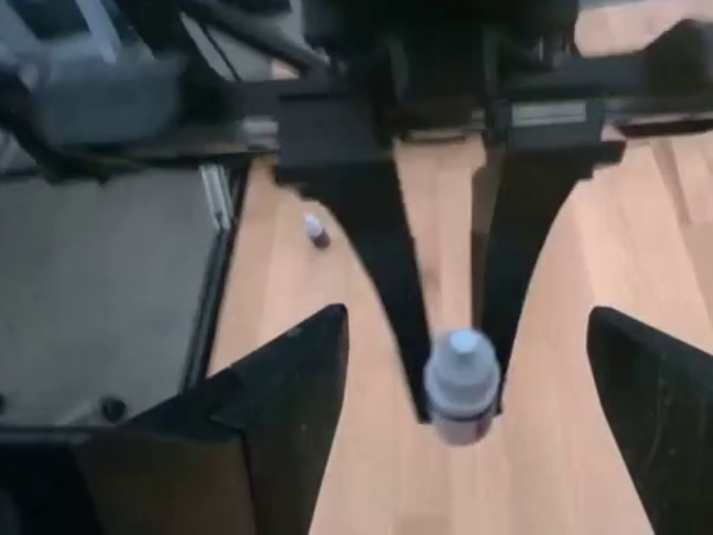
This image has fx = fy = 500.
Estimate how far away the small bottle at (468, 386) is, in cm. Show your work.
Actual span ~ 1.7 cm
Edge pixels: (424, 386), (498, 386)
Span in pixels = 498 - 424 = 74 px
Depth = focal length * actual span / span in pixels = 500 * 1.7 / 74 = 11.5 cm
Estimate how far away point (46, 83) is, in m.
0.105
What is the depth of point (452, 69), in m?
0.113
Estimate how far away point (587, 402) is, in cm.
41.7
